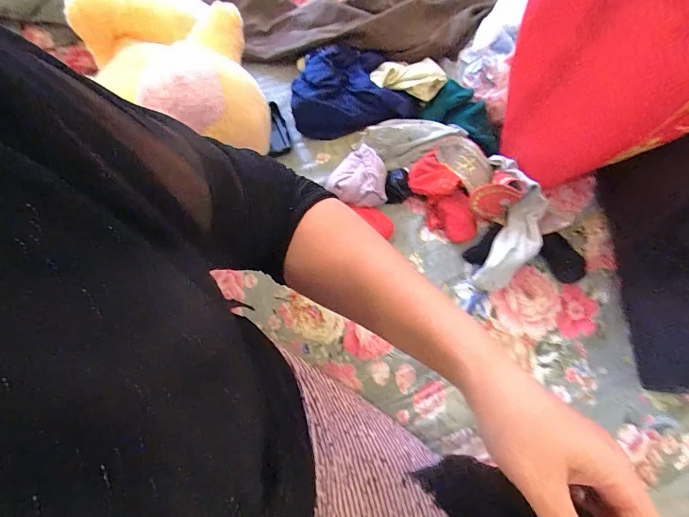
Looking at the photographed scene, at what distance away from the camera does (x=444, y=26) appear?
62.0 centimetres

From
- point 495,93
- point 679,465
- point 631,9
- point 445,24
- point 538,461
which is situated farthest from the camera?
point 445,24

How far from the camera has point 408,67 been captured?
584mm

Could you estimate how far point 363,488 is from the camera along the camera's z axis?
36.7cm

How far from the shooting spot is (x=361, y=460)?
0.38 m

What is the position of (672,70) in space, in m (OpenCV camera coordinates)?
(0.317, -0.182, 0.350)

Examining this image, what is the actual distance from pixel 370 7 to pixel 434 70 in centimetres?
16.4

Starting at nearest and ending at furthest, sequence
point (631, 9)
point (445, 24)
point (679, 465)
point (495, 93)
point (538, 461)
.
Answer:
1. point (538, 461)
2. point (631, 9)
3. point (679, 465)
4. point (495, 93)
5. point (445, 24)

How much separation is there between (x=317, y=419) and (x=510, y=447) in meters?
0.23

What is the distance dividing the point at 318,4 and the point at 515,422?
724 millimetres

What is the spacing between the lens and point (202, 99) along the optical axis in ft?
1.25

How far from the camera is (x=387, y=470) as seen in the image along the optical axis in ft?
1.23

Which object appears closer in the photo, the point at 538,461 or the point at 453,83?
the point at 538,461

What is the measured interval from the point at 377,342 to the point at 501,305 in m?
0.18

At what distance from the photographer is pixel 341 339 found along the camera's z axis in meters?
0.51

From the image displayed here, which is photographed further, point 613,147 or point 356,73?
point 356,73

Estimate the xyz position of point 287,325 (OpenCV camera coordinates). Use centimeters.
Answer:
(-8.3, 9.8, 52.5)

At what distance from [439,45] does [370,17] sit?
0.410 ft

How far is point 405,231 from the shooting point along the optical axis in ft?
1.79

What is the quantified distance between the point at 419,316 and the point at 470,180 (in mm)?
357

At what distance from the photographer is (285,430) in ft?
1.14

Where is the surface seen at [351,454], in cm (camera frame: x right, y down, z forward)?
(0.7, 20.6, 38.0)

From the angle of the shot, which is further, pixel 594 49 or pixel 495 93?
pixel 495 93
